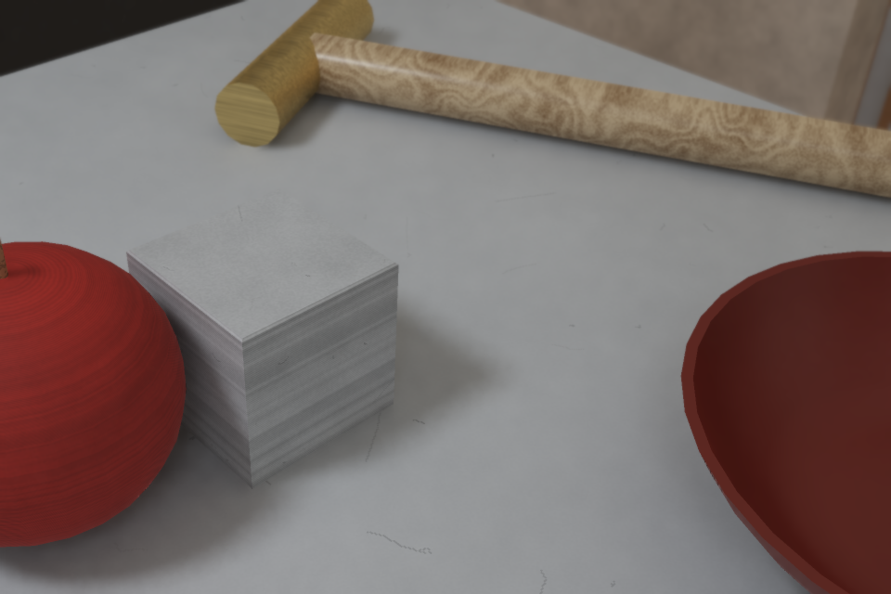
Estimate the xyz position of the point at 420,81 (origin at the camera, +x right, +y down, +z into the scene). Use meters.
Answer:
(-0.010, -0.087, 0.438)

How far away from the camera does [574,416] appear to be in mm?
309

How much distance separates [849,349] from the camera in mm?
317

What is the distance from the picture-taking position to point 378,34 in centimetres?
52.1

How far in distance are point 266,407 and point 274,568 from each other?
3.8 cm

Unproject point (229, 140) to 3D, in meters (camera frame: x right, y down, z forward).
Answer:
(-0.085, -0.061, 0.428)

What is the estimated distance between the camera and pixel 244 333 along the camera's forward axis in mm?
252

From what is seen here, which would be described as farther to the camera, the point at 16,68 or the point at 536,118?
the point at 16,68

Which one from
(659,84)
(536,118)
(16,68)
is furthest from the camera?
(16,68)

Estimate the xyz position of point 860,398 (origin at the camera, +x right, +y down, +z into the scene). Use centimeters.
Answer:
(11.9, 2.9, 31.3)

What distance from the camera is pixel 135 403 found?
0.777ft

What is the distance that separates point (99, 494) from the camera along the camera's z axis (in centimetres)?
23.7

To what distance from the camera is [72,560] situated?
0.26m

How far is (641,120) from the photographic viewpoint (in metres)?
0.42

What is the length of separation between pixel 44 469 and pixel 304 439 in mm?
75

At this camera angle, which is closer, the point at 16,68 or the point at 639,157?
the point at 639,157

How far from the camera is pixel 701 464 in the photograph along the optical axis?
11.65 inches

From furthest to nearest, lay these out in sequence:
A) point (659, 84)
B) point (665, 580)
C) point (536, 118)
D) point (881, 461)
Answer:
point (659, 84) → point (536, 118) → point (881, 461) → point (665, 580)

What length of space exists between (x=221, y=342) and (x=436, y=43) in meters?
0.29

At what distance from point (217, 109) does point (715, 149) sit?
0.19 metres

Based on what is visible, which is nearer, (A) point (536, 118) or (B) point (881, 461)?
(B) point (881, 461)

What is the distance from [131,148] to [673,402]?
0.23 m

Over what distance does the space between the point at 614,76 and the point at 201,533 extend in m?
0.31
